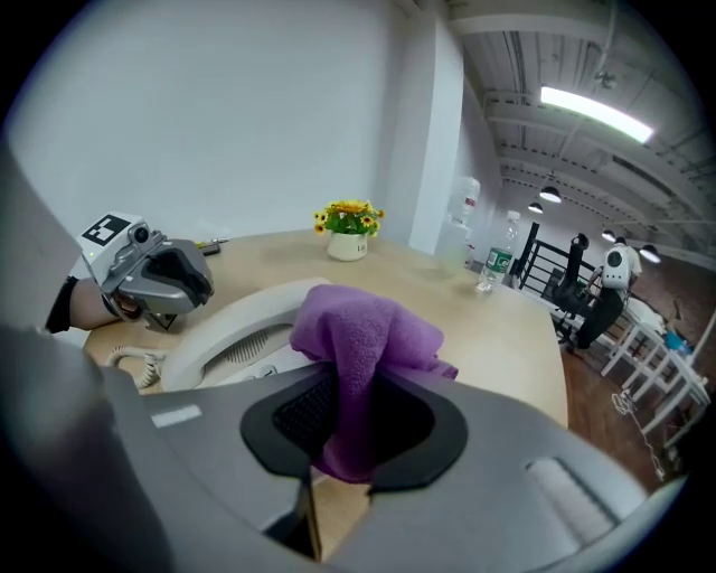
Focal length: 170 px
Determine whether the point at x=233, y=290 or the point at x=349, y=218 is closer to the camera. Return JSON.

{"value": "point at x=233, y=290"}

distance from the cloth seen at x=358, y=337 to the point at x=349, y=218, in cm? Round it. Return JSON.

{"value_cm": 42}

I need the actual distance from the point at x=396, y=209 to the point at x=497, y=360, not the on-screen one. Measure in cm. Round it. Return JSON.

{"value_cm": 106}

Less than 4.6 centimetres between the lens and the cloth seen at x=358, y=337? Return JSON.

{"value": false}

